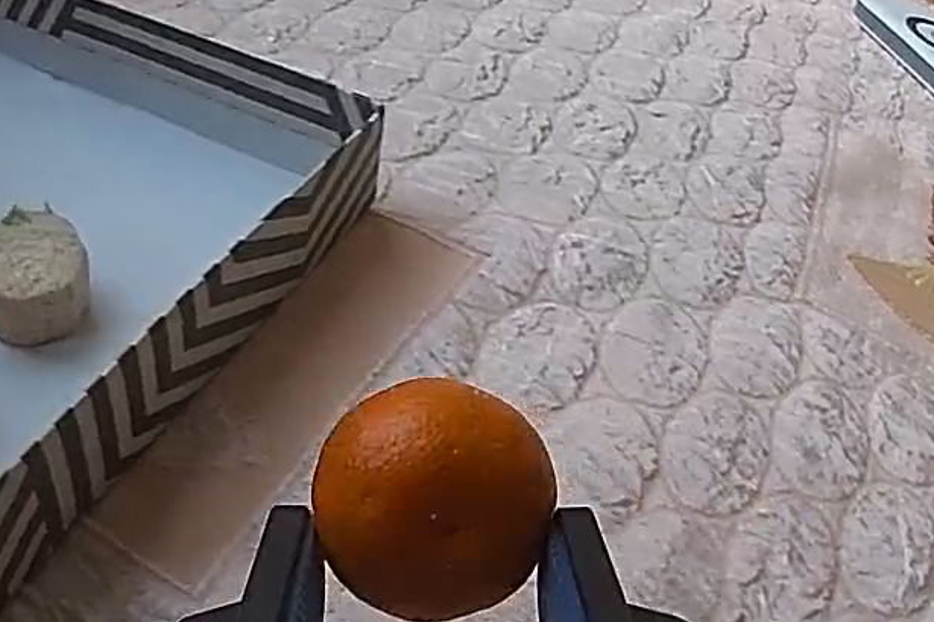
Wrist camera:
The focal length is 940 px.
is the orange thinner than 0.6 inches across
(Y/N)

N

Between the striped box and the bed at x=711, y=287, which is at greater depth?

the bed

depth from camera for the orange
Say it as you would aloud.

four inches

